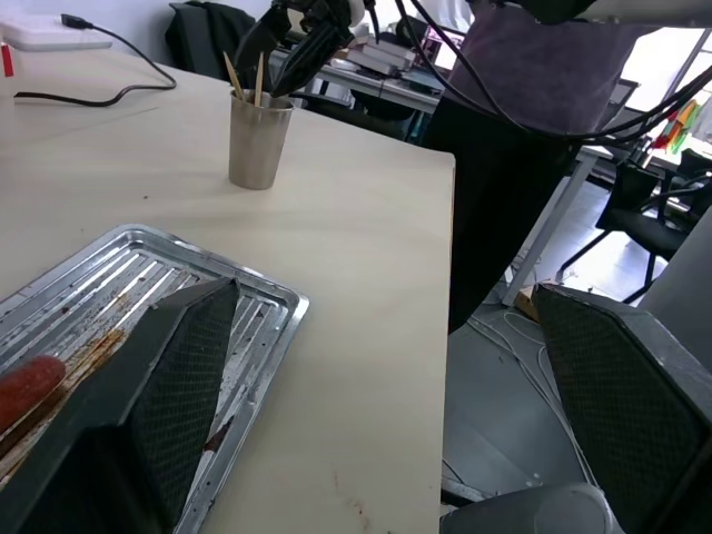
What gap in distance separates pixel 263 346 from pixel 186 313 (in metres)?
0.181

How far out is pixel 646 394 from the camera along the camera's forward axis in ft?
0.213

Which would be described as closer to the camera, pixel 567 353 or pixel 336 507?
pixel 567 353

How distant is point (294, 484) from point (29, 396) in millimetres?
117

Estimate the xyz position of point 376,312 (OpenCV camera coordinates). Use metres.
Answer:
(0.018, 0.031, 0.316)

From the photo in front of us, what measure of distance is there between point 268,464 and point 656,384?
17.3cm

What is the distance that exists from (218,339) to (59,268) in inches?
8.84

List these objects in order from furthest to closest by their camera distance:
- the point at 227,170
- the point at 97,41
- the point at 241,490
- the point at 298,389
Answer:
1. the point at 97,41
2. the point at 227,170
3. the point at 298,389
4. the point at 241,490

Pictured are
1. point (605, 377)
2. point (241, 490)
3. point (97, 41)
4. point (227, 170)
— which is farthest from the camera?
point (97, 41)

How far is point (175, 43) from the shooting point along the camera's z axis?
1.045 meters

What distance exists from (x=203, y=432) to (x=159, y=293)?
0.205 metres

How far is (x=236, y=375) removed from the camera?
0.749ft

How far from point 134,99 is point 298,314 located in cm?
46.0

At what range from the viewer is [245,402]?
0.215 m

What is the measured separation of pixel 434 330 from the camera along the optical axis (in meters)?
0.319

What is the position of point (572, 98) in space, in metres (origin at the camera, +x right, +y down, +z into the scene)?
(0.444, -0.346, 0.864)

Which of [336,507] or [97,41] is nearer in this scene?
[336,507]

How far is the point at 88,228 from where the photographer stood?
0.998 ft

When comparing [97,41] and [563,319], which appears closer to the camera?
[563,319]

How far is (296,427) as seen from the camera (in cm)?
21.6

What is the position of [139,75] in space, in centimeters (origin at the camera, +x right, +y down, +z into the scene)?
(-33.2, -30.5, 67.4)

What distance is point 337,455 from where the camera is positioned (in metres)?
0.211

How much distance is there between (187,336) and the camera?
0.237ft
